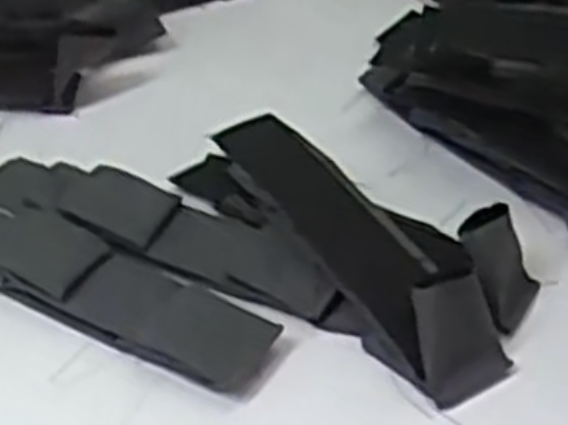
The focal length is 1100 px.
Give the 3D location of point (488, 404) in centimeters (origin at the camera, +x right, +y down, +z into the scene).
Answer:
(9.1, 8.6, 49.3)

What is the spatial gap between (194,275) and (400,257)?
0.333 feet

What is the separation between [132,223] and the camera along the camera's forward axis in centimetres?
56.6

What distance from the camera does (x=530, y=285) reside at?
21.57 inches

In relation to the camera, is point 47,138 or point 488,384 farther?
point 47,138

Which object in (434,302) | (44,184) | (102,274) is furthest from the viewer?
(44,184)

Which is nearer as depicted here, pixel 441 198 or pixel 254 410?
pixel 254 410

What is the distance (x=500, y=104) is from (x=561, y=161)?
0.156ft

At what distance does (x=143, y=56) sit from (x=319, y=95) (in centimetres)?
12.2

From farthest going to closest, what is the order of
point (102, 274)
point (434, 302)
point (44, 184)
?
point (44, 184)
point (102, 274)
point (434, 302)

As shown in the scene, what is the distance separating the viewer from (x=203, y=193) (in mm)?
602

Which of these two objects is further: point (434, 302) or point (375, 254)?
point (375, 254)

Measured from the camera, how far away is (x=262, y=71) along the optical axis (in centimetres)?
72.4

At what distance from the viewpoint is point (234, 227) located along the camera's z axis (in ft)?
1.857

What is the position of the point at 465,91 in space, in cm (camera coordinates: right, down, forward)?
(10.1, -6.7, 61.3)

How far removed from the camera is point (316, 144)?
62.0 cm

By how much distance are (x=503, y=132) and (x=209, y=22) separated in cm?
24.5

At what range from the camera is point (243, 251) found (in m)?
0.549

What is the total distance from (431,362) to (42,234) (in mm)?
207

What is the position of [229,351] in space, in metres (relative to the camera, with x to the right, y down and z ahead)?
(-0.024, 0.062, 0.493)

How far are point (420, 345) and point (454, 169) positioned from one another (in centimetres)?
18.3

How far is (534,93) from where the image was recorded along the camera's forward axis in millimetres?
589

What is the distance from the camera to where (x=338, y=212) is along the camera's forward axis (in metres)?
0.560
